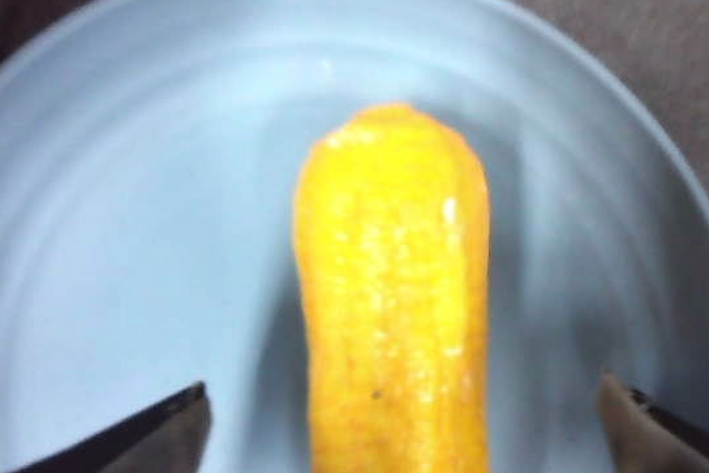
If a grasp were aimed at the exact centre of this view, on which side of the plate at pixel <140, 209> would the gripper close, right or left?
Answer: Right
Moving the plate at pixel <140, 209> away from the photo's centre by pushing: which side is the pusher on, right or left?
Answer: Right
